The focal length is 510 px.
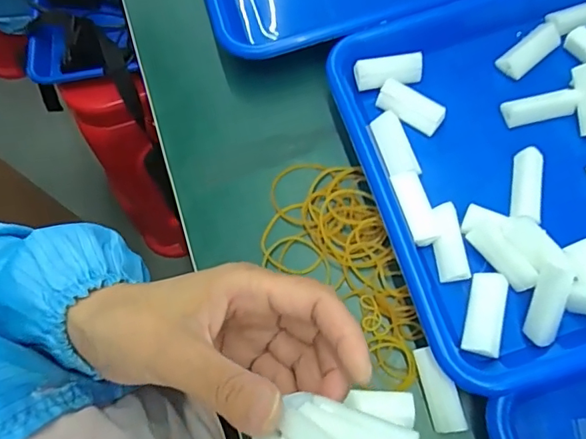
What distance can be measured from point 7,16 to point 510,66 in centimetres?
108.6

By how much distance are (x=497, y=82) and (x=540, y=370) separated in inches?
7.80

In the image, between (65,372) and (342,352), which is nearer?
(342,352)

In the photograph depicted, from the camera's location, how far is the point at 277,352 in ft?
0.858

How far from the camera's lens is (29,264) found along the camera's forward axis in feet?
0.856

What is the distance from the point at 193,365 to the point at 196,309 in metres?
0.030

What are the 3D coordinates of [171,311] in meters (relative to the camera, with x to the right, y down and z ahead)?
(-0.054, 0.041, 0.229)

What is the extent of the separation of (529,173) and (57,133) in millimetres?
1332

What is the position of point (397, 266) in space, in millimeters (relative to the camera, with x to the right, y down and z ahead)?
(65, 29, 310)

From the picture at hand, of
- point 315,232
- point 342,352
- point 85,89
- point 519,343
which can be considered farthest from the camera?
point 85,89

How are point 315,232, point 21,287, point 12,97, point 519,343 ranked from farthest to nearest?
point 12,97
point 315,232
point 519,343
point 21,287

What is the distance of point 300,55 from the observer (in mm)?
373

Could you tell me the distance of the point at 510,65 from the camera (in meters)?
0.346

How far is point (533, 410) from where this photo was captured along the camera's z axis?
276mm

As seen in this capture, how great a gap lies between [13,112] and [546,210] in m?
1.380

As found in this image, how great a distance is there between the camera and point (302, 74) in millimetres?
372

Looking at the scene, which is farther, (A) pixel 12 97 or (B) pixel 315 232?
(A) pixel 12 97

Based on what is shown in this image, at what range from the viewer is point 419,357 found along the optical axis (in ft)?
0.935

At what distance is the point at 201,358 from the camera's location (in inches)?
8.41

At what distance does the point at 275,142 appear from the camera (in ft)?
1.166

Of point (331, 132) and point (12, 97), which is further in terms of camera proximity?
point (12, 97)

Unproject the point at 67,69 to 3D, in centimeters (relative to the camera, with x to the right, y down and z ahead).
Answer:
(-30.3, -20.2, 69.3)

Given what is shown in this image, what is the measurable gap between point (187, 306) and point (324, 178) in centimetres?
14.4
